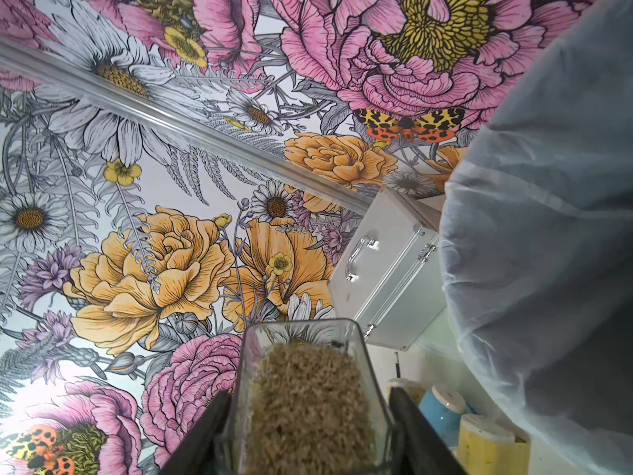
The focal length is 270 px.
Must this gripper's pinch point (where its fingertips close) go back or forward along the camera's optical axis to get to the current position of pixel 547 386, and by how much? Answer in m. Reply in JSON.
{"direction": "forward", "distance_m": 0.051}

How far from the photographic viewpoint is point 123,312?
1.904ft

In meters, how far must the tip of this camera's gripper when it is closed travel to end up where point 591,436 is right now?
0.128

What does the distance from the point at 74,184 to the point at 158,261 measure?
220 mm

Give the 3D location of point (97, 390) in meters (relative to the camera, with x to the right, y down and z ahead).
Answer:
(-0.484, 0.315, 0.560)

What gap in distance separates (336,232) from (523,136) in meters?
0.583

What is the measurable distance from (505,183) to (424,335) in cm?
40.1

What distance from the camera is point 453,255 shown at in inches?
8.32

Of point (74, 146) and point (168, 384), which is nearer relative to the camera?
point (74, 146)

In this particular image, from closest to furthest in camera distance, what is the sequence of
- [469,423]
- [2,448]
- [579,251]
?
[579,251] < [469,423] < [2,448]

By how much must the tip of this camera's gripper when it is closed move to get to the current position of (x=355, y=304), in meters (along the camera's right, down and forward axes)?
(0.075, 0.066, 0.410)

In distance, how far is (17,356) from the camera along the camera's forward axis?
20.11 inches

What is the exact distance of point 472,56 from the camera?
0.935ft

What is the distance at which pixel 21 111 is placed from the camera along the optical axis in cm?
52.2

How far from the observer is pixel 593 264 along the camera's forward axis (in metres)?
0.217

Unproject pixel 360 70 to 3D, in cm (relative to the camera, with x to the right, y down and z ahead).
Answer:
(5.5, -19.4, 34.2)

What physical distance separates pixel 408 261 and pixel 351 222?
0.367 metres

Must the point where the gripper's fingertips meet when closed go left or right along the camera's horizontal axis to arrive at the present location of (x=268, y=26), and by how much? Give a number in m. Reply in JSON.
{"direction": "left", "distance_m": 0.055}

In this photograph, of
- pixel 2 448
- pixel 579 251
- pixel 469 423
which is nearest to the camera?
pixel 579 251

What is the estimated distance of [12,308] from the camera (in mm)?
510

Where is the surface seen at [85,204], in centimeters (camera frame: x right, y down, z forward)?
(-49.6, -6.6, 55.8)

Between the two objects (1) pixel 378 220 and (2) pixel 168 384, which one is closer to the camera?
(1) pixel 378 220

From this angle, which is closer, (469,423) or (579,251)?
(579,251)

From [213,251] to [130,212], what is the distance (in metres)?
0.194

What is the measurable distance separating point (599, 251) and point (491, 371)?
0.151 m

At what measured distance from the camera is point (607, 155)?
212 mm

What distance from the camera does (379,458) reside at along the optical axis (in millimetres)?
73
